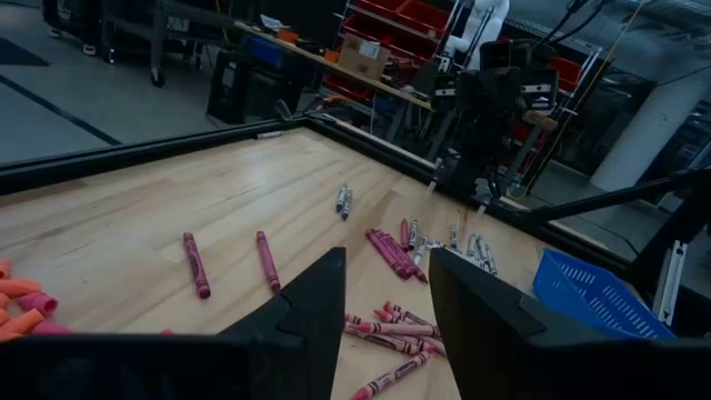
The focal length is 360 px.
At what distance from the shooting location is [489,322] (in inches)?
2.72

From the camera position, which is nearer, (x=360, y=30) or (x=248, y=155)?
(x=248, y=155)

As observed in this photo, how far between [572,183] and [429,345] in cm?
485.2

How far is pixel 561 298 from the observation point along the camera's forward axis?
0.434 meters

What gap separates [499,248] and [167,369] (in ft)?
2.016

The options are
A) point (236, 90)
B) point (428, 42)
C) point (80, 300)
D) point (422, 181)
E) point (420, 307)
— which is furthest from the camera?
point (428, 42)

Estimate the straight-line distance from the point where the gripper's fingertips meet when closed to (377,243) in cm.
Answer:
34.4

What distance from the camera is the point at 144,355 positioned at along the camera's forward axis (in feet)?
0.112

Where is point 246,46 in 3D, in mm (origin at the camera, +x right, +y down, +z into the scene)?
(-1013, -1427, 3250)

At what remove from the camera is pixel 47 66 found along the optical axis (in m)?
2.730

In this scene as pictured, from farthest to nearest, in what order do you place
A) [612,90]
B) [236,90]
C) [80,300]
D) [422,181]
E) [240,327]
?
[612,90] > [236,90] > [422,181] > [80,300] > [240,327]

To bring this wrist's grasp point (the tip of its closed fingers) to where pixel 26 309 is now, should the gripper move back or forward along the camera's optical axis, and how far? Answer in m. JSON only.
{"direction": "forward", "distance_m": 0.113}

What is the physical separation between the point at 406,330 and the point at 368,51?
2.789m

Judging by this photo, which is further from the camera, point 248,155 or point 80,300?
point 248,155

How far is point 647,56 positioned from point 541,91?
4.852 meters

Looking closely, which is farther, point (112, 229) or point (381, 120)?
point (381, 120)

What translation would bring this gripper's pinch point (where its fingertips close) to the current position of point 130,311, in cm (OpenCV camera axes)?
(-17.1, 5.8, 14.3)

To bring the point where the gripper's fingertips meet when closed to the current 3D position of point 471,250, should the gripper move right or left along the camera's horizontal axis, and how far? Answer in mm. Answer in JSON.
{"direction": "right", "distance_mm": 158}

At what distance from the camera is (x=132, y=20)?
3226mm

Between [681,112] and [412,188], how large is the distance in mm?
4820

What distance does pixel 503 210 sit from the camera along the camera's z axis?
2.337 feet

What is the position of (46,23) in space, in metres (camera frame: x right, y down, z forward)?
(-3.121, -1.797, 3.574)

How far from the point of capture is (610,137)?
4296 millimetres

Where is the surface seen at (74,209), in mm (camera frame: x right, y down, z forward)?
(-255, 6, 321)

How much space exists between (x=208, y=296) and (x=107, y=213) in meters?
0.137

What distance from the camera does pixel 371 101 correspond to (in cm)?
367.6

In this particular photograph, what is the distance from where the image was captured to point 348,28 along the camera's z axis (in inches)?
151.78
